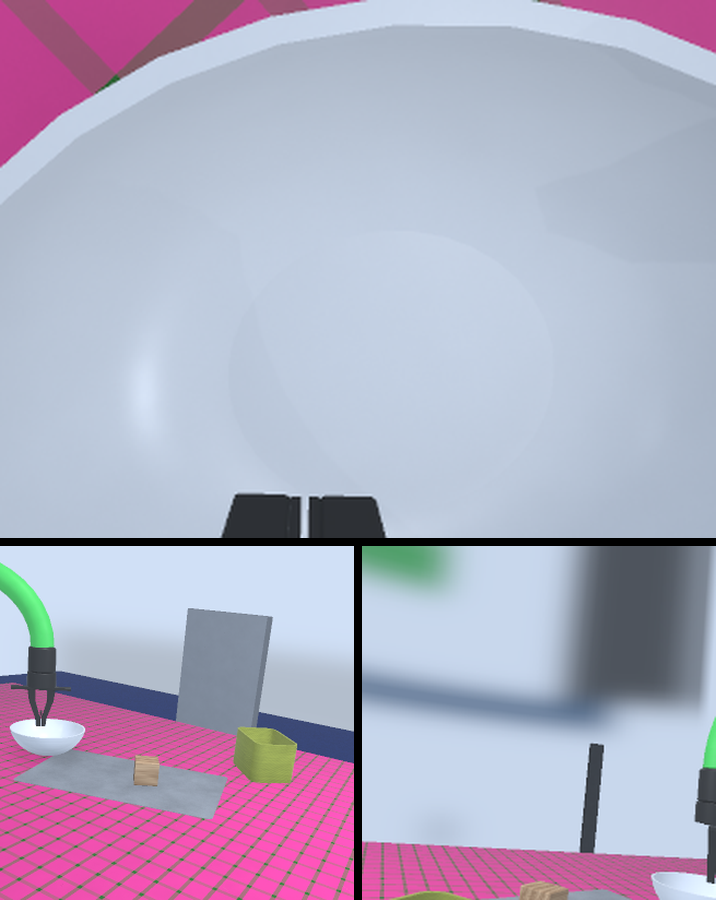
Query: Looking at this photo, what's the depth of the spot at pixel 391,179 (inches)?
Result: 5.8 inches
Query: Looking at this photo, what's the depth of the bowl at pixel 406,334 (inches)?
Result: 6.3 inches
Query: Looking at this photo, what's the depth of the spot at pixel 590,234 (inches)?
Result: 5.9 inches
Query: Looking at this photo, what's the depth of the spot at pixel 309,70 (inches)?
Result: 4.5 inches
